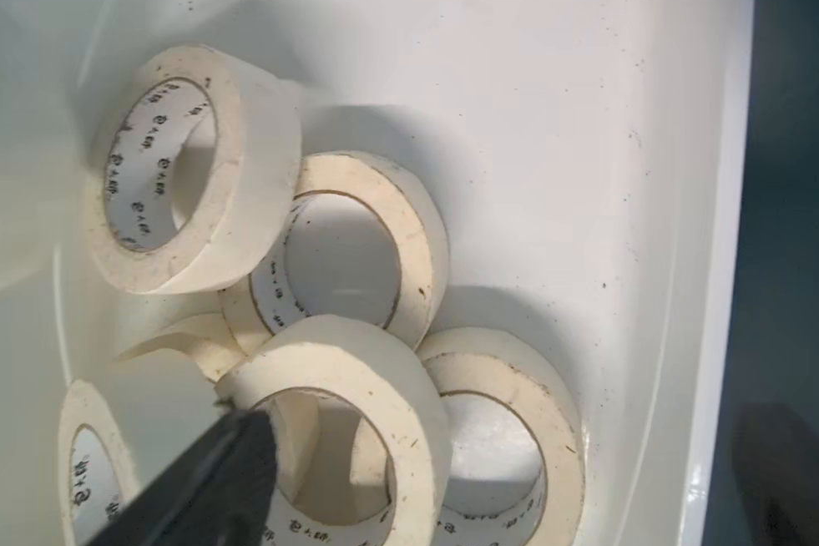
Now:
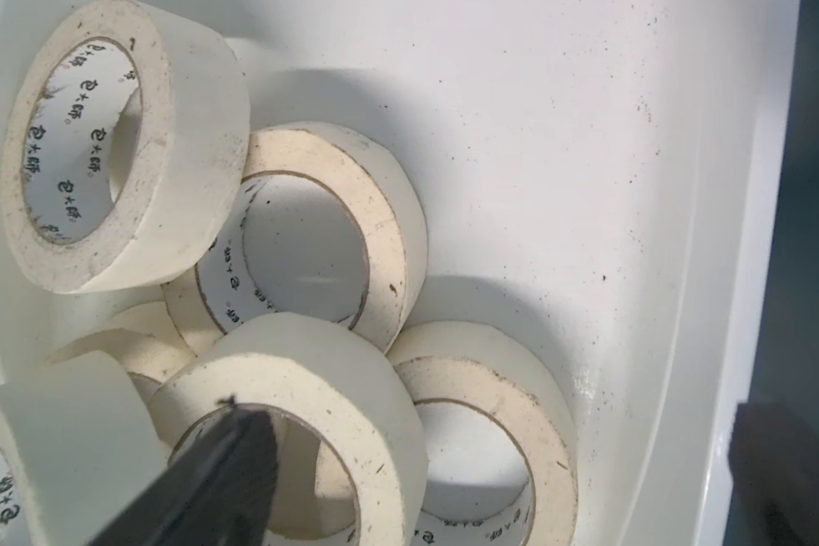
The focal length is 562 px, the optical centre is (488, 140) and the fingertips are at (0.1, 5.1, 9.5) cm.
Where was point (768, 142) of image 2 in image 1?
[731, 153]
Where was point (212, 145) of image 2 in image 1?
[272, 166]
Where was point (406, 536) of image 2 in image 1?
[435, 509]
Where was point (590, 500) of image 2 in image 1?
[596, 490]
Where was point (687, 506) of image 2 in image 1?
[675, 492]
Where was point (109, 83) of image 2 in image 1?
[177, 117]
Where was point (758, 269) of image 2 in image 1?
[727, 264]
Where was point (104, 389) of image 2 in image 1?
[177, 375]
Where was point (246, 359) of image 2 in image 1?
[300, 348]
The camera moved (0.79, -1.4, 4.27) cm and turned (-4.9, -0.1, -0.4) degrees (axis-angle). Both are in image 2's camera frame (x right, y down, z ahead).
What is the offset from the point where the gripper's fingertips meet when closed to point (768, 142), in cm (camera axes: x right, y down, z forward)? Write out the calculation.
In image 1: (731, 153)
Lens distortion: small
Corrected for the turn = (731, 153) rotated by (4.9, 0.1, 0.4) degrees = (733, 107)
Parallax in x = 733 - 768 = -35 px
Pixels from centre = 733 - 488 = 245 px
Depth = (focal length * move right - pixels from centre * move ahead) / parallax = (562 * 0.79 - 245 * 4.27) / (-35) = (443.98 - 1046.15) / (-35) = -602.17 / (-35) = 17.2 cm
Right of the camera = (x - centre x) * depth / focal length = (768 - 488) * 17.2 / 562 = 8.6 cm
Down from the camera = (y - centre y) * depth / focal length = (142 - 140) * 17.2 / 562 = 0.1 cm
From the fingertips = (right, down, depth) - fingertips = (8.6, 0.1, 17.2) - (0.1, 5.1, 9.5) = (8.5, -5.0, 7.7) cm
Would closing now pinch that exact spot? no
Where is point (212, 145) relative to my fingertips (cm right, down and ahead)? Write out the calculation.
In image 1: (272, 166)
Lens distortion: small
Corrected for the turn = (272, 166) rotated by (4.9, 0.1, 0.4) degrees = (273, 116)
Parallax in x = 273 - 212 = 61 px
Pixels from centre = 273 - 488 = -215 px
Depth = (focal length * move right - pixels from centre * move ahead) / parallax = (562 * 0.79 - (-215) * 4.27) / 61 = (443.98 - (-918.05)) / 61 = 1362.03 / 61 = 22.3 cm
Right of the camera = (x - centre x) * depth / focal length = (212 - 488) * 22.3 / 562 = -11.0 cm
Down from the camera = (y - centre y) * depth / focal length = (145 - 140) * 22.3 / 562 = 0.2 cm
From the fingertips = (right, down, depth) - fingertips = (-11.0, 0.2, 22.3) - (0.1, 5.1, 9.5) = (-11.1, -4.9, 12.8) cm
Would closing now pinch that exact spot? no
